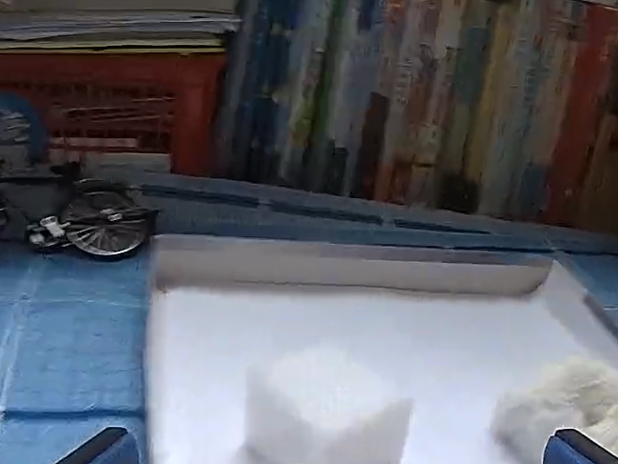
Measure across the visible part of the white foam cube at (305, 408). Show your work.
Actual size ~ 7.6 cm
Edges: (248, 399), (408, 425)
Size in the image = sqrt((408 - 248)**2 + (425 - 399)**2) = 162 px
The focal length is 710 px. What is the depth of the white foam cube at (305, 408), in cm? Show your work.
Distance from the camera = focal length * actual size / size in the image = 710 * 7.6 / 162 = 33.3 cm
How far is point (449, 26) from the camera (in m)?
0.612
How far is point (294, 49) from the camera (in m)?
0.558
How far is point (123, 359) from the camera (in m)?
0.378
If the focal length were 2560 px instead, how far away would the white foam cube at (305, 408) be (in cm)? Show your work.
Distance from the camera = focal length * actual size / size in the image = 2560 * 7.6 / 162 = 120.1 cm
